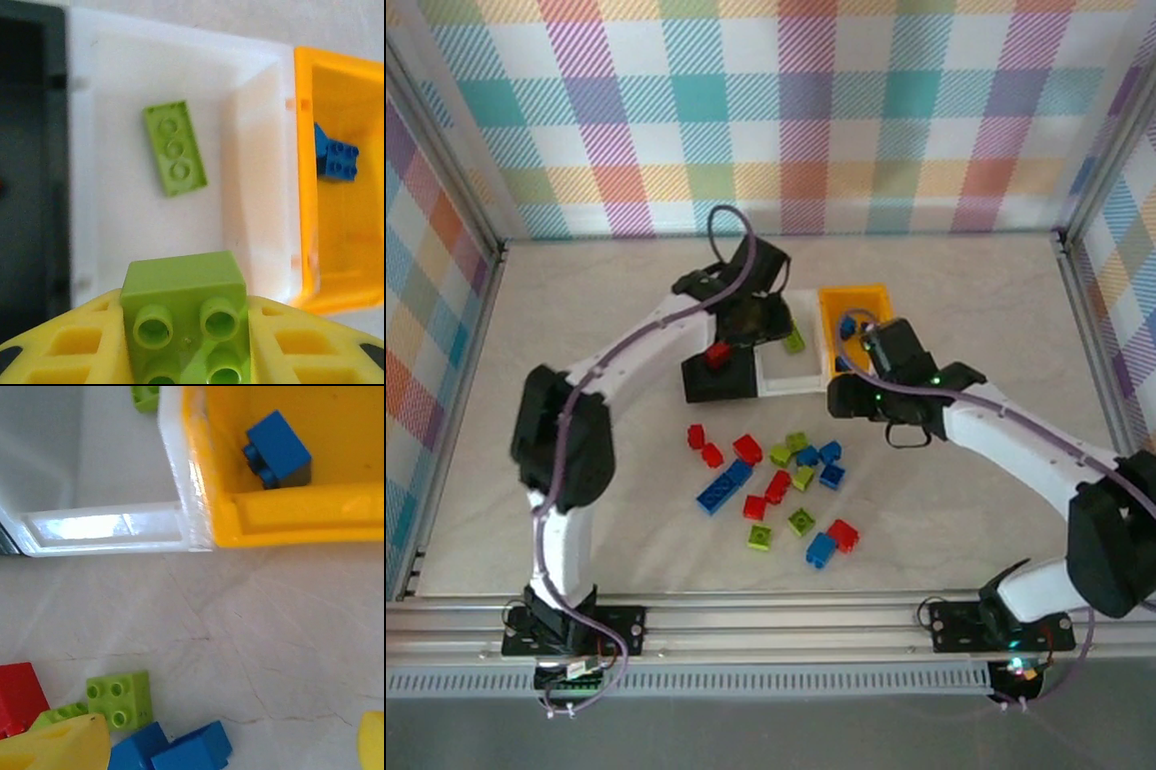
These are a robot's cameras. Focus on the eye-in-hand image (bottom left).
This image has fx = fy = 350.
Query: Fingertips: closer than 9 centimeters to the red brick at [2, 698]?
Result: No.
